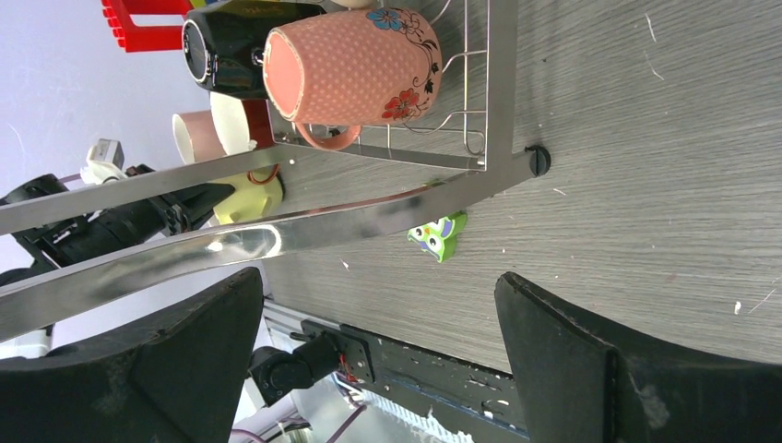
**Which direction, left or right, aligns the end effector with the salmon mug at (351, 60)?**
left

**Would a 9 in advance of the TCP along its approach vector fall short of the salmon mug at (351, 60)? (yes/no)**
No.

